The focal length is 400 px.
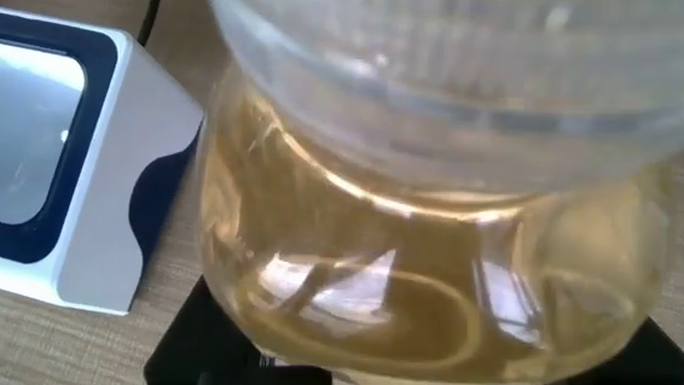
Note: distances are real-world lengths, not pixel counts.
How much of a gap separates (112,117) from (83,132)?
13 mm

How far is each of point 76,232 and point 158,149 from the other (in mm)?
57

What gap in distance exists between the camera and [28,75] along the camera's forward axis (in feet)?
0.57

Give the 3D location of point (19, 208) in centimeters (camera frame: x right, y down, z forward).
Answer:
(-12.8, 0.6, 15.7)

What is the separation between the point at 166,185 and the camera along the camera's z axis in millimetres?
202

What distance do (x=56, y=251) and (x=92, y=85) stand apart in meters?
0.07

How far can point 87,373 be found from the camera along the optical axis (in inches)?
7.51

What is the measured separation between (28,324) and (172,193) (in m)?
0.10

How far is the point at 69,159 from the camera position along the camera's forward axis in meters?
0.16

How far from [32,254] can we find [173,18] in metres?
0.18

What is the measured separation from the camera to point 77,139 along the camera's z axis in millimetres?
165

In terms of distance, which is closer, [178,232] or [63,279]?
[63,279]

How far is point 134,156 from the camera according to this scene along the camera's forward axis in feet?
0.60

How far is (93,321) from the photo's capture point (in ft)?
0.65

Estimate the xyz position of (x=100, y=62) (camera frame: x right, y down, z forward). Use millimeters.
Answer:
(-105, -57, 173)

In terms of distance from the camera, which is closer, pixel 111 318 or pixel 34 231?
pixel 34 231

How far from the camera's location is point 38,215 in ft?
0.50

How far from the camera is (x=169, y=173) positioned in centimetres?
20.5

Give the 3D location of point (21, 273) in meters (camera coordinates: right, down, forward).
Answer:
(-0.119, 0.030, 0.146)
